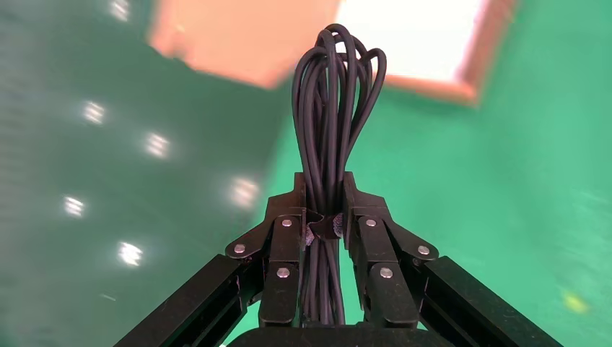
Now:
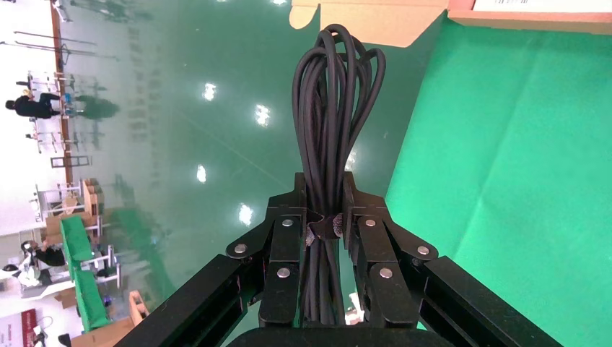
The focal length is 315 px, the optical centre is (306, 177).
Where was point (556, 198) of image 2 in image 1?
hidden
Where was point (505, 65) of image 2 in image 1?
hidden
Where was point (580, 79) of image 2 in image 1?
hidden
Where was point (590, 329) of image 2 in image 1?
out of view
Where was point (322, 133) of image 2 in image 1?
moved
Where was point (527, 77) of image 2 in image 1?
hidden
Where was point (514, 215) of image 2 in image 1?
hidden
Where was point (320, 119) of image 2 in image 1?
moved
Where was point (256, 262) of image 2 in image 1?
on the gripper
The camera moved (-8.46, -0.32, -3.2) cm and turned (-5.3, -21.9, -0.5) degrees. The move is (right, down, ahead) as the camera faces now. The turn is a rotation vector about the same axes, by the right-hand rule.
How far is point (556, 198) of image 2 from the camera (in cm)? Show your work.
Same point in image 1: hidden, so can't triangulate
Depth ~ 30.0 cm
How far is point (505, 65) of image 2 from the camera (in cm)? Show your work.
Same point in image 1: hidden, so can't triangulate
Depth ~ 31.4 cm
